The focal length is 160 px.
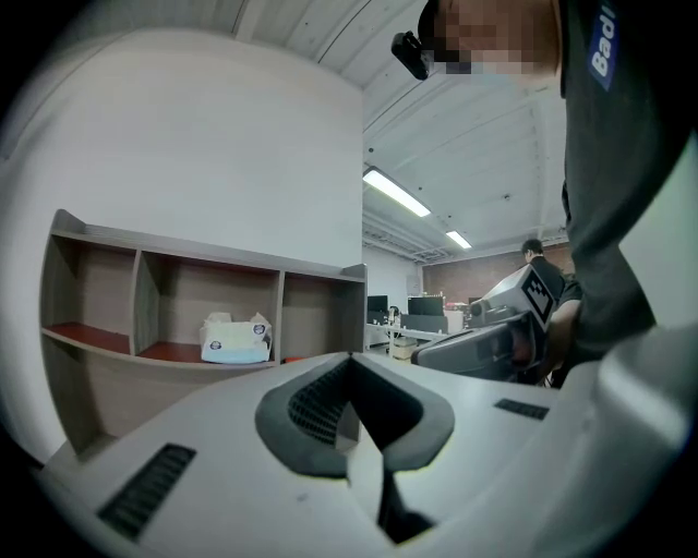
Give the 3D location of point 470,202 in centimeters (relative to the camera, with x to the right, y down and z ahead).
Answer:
(221.9, -136.3, 247.5)

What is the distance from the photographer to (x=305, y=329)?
19.87 inches

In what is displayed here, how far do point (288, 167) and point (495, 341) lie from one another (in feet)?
2.388

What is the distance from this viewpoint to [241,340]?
294 mm

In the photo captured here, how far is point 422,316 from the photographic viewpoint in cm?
252.6

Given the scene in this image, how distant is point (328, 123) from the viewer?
2.169 ft

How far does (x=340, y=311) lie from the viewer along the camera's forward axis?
0.579m

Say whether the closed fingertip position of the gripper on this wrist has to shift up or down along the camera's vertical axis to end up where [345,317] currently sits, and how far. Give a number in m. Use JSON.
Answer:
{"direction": "down", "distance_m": 0.091}

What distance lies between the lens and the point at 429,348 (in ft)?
0.498

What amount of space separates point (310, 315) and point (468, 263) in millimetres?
6314

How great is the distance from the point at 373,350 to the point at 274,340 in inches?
160.13

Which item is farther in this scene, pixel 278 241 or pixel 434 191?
pixel 434 191

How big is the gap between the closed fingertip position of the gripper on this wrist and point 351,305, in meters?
0.431

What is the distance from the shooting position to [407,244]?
15.706 feet

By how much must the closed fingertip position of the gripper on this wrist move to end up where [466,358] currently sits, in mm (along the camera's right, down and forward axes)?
(113, 32, 30)

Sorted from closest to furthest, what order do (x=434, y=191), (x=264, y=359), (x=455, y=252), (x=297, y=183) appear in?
1. (x=264, y=359)
2. (x=297, y=183)
3. (x=434, y=191)
4. (x=455, y=252)

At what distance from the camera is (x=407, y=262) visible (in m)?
5.682

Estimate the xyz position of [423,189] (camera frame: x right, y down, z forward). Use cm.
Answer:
(119.0, -140.6, 234.0)

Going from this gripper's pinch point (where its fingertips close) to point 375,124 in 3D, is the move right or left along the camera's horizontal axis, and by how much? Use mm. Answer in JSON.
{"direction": "right", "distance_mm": 260}

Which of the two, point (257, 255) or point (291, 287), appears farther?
point (291, 287)

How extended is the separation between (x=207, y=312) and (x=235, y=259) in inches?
7.36

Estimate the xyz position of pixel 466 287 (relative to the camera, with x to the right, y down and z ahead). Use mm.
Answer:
(4056, 386, 5032)

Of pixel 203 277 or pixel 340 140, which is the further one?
pixel 340 140

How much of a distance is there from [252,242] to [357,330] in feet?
1.371

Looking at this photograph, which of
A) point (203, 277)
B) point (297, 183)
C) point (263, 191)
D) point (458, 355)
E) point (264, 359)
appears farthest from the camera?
point (297, 183)

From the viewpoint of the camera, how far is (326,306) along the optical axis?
557 mm

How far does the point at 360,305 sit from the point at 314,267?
19.6 centimetres
